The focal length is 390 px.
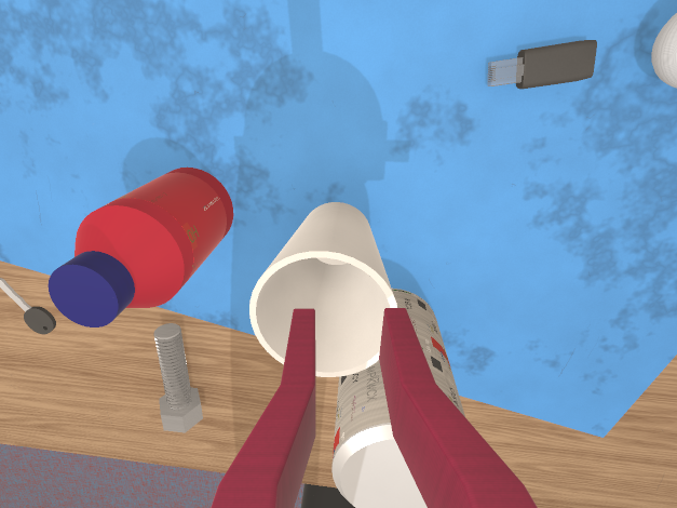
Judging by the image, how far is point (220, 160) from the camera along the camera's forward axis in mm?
243

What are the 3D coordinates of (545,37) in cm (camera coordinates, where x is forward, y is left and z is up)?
(20.8, -10.5, 11.1)

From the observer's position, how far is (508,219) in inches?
9.83

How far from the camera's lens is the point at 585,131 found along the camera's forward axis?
226 mm

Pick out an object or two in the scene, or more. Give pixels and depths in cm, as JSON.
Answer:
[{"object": "plug", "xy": [545, 65], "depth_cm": 20.3}, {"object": "cup", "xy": [326, 291], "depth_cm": 23.9}, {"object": "key", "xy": [31, 315], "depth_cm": 30.1}, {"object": "bottle", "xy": [141, 246], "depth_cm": 16.8}, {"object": "bolt", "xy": [176, 382], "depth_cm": 29.3}]

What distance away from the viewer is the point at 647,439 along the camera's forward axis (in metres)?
0.32

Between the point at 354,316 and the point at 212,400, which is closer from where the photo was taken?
the point at 354,316

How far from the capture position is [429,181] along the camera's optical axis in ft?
0.79

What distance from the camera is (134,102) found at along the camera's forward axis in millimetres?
230

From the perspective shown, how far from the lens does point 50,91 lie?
0.23 meters

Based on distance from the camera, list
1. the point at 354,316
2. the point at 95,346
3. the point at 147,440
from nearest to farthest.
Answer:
1. the point at 354,316
2. the point at 95,346
3. the point at 147,440

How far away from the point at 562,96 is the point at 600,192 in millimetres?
62

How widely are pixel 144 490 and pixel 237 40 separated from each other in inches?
85.41

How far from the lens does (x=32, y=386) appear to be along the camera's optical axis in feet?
1.11

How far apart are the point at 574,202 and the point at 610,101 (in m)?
0.06

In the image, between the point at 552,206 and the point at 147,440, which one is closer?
the point at 552,206

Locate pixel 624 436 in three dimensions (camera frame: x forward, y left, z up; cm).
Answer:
(31.7, -21.8, -13.9)

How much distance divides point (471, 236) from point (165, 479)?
2.01 metres
